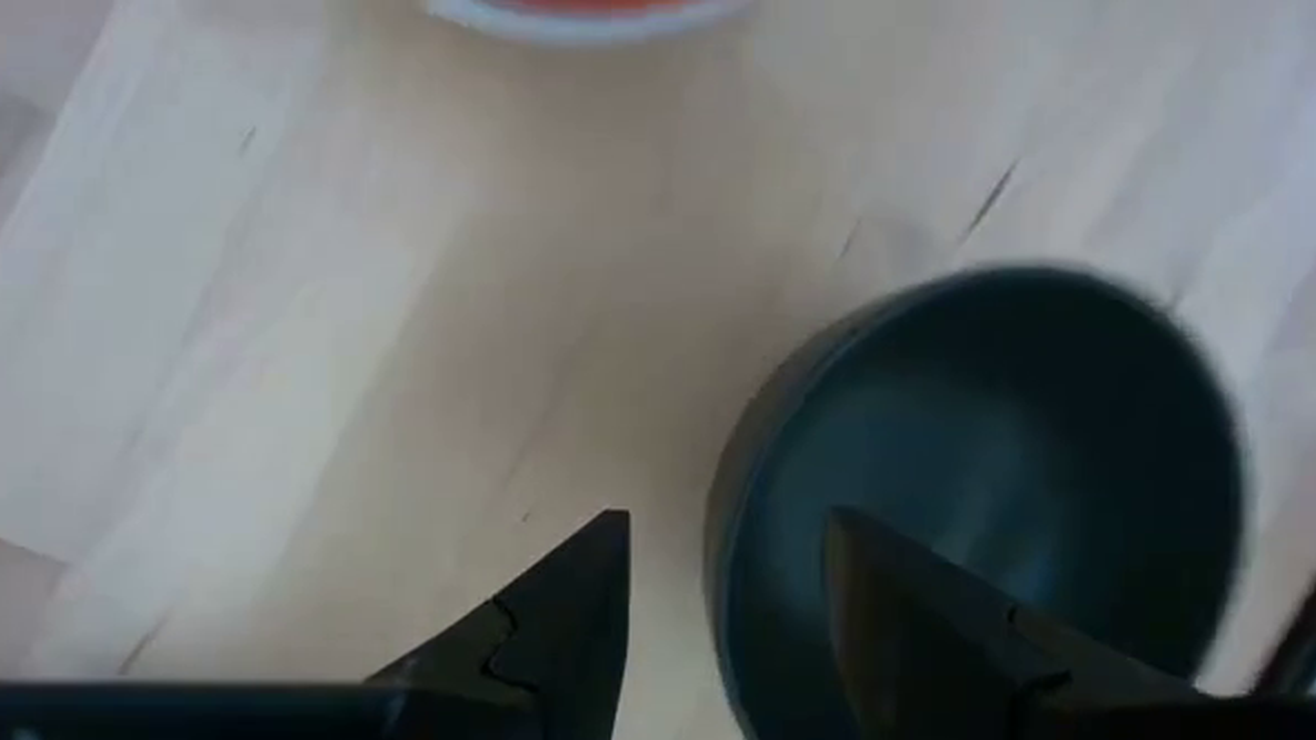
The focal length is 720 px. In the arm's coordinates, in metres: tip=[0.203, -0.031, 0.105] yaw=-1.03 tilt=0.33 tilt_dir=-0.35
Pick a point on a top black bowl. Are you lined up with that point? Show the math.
Top black bowl: at (999, 412)
Going straight down, the gripper lands at: (588, 416)
Offset right in the image ~ 0.129 m
Offset up in the image ~ -0.001 m
Image right, in the arm's axes = (cos(yaw), sin(yaw)) = (cos(-1.03), sin(-1.03)) = (0.515, -0.857)
Image up, in the arm's axes = (-sin(yaw), cos(yaw)) = (0.857, 0.515)
Move = offset right * image right + offset up * image up = 0.129 * (0.515, -0.857) + (-0.001) * (0.857, 0.515) = (0.066, -0.111) m
Goal = tip + move = (0.203, -0.031) + (0.066, -0.111) = (0.269, -0.142) m
Length of the move = sqrt(0.066**2 + (-0.111)**2) = 0.129 m
Lined up (within 0.02 m)? 0.129 >= 0.02, so no
